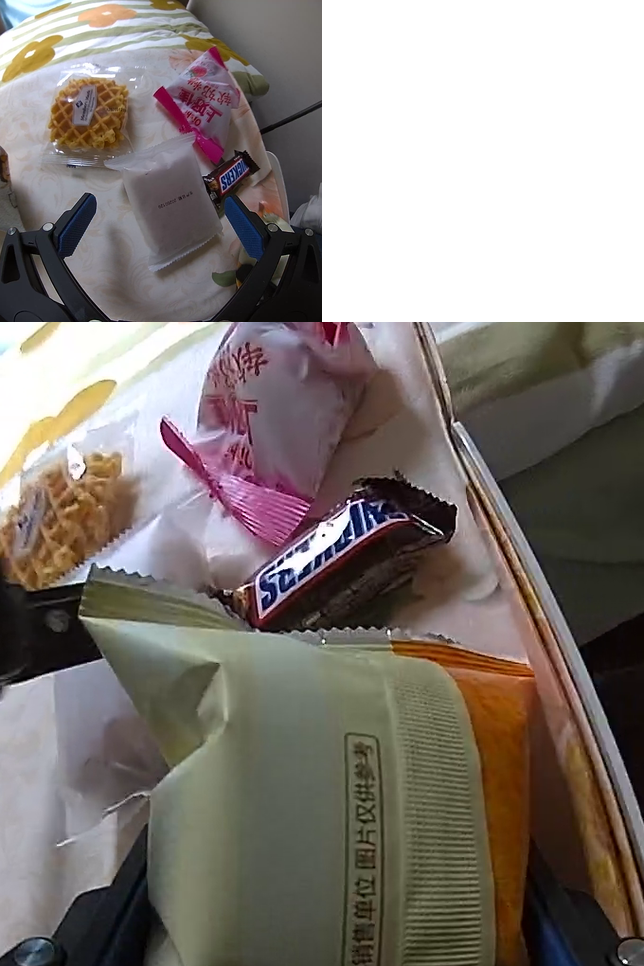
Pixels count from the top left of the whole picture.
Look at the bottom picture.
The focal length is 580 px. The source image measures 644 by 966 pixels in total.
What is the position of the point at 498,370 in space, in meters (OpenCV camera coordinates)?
(0.128, -0.204, 0.383)

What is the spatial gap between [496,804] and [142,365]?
32.57 inches

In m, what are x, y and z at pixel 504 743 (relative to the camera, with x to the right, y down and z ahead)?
(0.031, 0.017, 0.094)

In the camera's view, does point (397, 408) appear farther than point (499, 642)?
Yes

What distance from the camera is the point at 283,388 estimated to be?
18.8 cm

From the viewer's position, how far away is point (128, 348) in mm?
781

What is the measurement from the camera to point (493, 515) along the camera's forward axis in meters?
0.128

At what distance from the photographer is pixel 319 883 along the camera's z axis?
73 millimetres

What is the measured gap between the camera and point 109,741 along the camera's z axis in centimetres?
16.5

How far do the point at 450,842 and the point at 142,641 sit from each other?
59 millimetres

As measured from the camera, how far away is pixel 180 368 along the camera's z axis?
0.991 feet

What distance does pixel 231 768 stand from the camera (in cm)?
7.8

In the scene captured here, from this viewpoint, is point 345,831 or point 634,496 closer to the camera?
point 345,831

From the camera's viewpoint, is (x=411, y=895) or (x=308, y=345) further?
(x=308, y=345)

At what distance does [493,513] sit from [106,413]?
11.10 inches

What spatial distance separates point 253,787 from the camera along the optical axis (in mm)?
77

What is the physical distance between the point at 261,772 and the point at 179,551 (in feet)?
0.421
